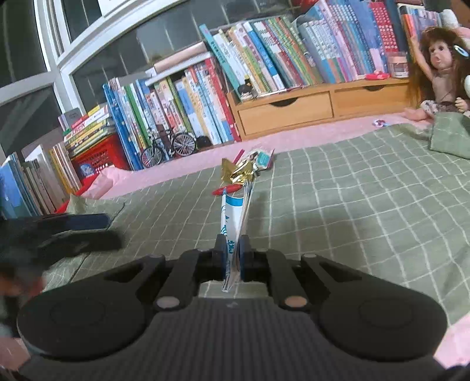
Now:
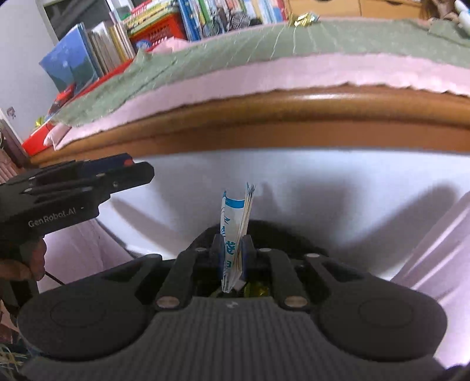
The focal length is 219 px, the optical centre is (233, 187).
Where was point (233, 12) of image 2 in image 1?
[175, 131]
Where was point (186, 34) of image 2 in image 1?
[128, 160]
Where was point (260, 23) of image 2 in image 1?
[209, 142]
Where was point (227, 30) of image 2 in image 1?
[170, 156]
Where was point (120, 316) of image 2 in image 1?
on the gripper
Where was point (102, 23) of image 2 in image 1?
[39, 147]
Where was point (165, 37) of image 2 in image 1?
[106, 164]
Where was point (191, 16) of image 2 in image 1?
[130, 139]
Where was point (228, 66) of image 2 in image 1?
hidden
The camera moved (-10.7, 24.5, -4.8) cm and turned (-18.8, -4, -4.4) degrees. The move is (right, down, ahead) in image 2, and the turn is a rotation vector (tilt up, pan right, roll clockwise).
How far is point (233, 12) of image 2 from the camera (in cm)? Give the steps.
In image 1: (175, 131)
Lens distortion: too large to triangulate
Depth ≈ 56.9 cm
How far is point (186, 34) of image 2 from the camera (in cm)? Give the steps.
In image 1: (128, 160)
Lens distortion: too large to triangulate
Depth ≈ 63.5 cm
